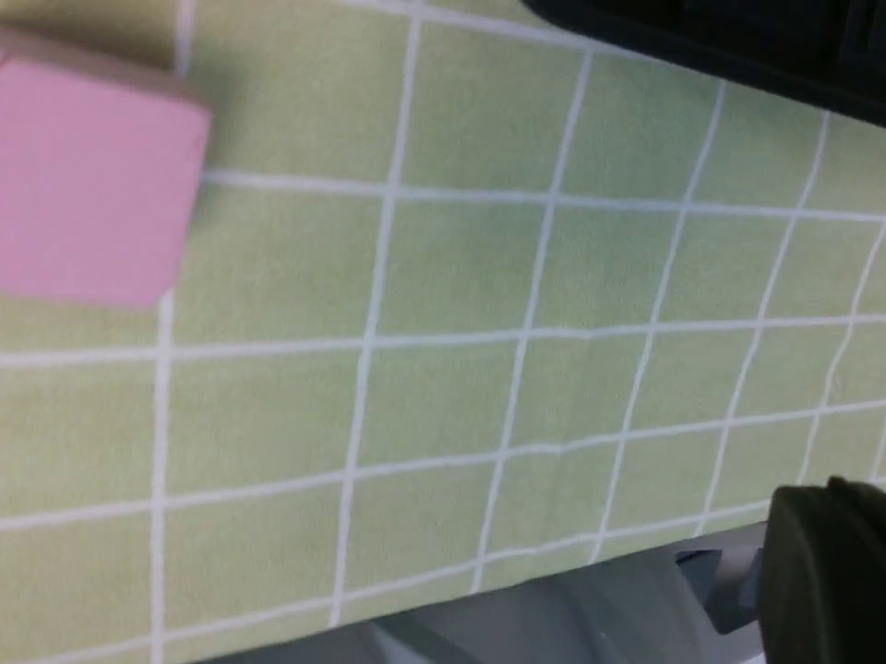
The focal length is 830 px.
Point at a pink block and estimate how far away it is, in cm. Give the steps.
Pixel: (70, 174)
Edge pixels: (56, 299), (100, 53)
Size in the image = sqrt((100 - 56)^2 + (299 - 53)^2) = 250 px
Physical size: about 4.6 cm
Depth = focal length * physical size / size in the image = 830 * 4.6 / 250 = 15.3 cm
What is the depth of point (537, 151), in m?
0.220
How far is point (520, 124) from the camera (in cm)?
21.5
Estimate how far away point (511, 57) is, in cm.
20.6
